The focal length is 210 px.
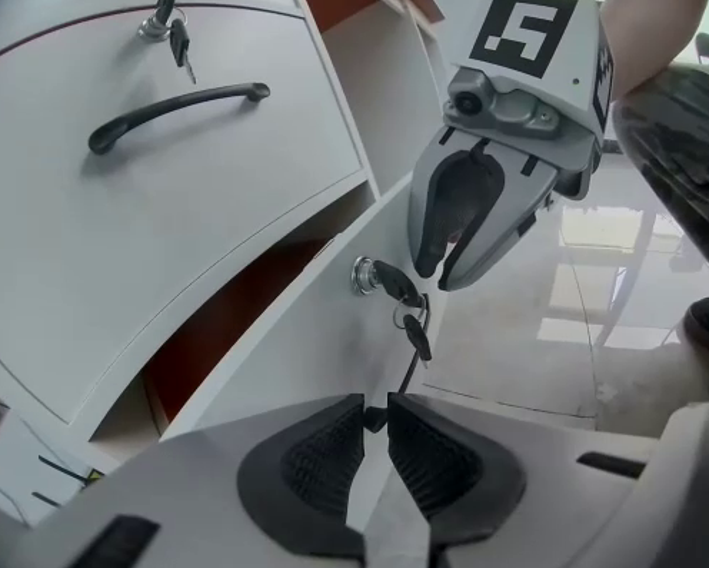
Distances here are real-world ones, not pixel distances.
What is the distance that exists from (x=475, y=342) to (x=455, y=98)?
1.073ft

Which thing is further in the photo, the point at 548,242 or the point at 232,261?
the point at 548,242

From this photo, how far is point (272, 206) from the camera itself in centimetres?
15.1

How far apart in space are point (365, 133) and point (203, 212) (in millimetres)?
730

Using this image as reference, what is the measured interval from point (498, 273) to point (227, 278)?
0.463 m

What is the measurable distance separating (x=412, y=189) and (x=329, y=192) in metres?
0.079

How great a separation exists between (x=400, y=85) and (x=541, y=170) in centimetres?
67.7

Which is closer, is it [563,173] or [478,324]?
[563,173]

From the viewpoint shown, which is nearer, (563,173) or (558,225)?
(563,173)

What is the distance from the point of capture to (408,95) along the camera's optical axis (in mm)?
517

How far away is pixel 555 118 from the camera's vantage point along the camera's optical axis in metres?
0.071

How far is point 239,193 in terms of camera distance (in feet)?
0.428

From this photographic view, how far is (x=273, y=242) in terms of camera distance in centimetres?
15.3

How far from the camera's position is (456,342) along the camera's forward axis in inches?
12.82

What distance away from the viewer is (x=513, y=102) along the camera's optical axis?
8.3 cm

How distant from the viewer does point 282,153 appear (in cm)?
15.2

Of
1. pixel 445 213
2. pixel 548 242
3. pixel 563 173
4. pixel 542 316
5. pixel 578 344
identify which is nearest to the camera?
pixel 563 173

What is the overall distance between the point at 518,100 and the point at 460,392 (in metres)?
0.327

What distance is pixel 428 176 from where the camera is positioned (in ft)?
0.470

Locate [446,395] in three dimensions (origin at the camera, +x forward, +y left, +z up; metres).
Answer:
(0.273, -0.130, -0.162)

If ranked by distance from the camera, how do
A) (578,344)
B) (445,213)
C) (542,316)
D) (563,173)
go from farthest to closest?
(542,316), (578,344), (445,213), (563,173)

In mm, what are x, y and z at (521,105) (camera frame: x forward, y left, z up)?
(81, -92, 105)

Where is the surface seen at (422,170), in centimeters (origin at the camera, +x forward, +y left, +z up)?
(14.8, -5.0, 8.6)
